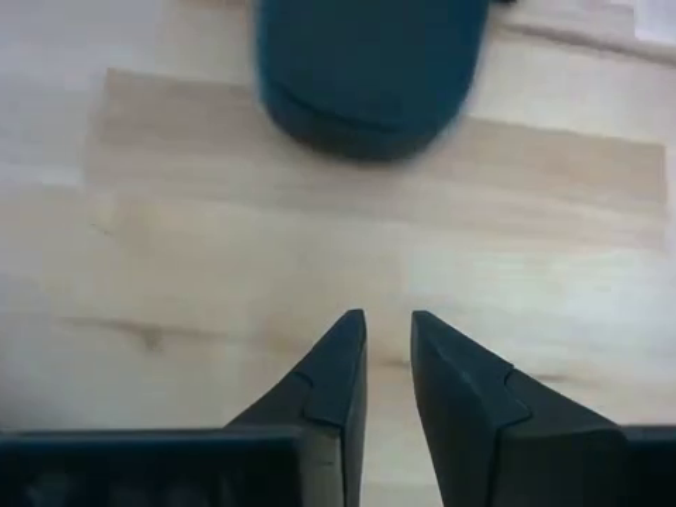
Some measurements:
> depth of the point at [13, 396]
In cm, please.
15.1
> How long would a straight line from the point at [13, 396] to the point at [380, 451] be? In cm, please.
12.2
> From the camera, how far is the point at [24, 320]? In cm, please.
15.4
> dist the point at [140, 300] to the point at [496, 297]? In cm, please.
12.6
